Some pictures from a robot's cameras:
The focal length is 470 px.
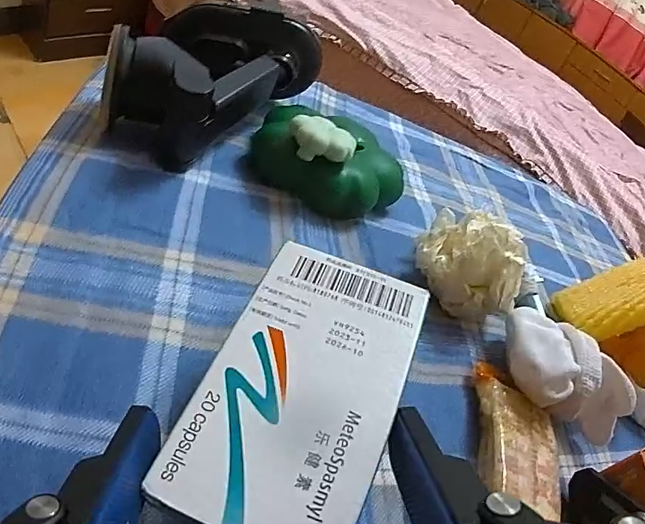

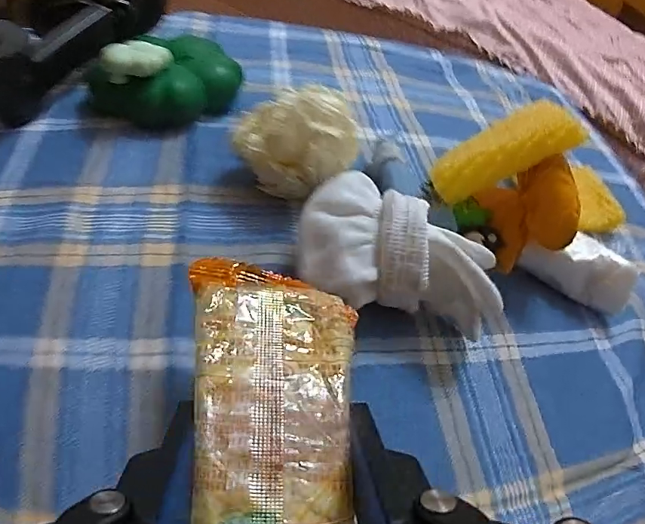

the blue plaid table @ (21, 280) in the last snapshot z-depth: 165 millimetres.
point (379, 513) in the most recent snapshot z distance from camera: 78 millimetres.
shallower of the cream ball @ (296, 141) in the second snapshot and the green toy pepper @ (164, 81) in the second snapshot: The cream ball.
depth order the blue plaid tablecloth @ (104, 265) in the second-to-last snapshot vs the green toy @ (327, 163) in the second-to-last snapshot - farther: The green toy.
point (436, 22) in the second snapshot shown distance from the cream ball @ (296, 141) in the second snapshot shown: 783 millimetres.
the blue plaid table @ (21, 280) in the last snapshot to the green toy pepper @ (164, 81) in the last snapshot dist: 134 millimetres.
